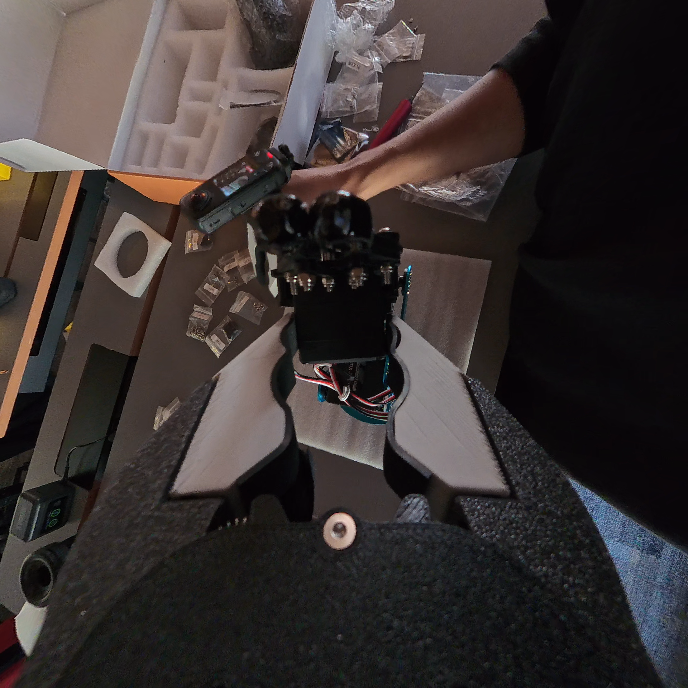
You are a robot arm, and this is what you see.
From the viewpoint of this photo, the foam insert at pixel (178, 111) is 45.4 cm away.
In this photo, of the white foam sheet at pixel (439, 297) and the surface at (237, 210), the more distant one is the white foam sheet at pixel (439, 297).
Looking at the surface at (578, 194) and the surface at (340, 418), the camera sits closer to the surface at (578, 194).
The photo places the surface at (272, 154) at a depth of 30.9 cm.
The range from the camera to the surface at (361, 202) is 7.5 cm.
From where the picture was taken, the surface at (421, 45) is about 43.6 cm away.
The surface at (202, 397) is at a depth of 8.5 cm.
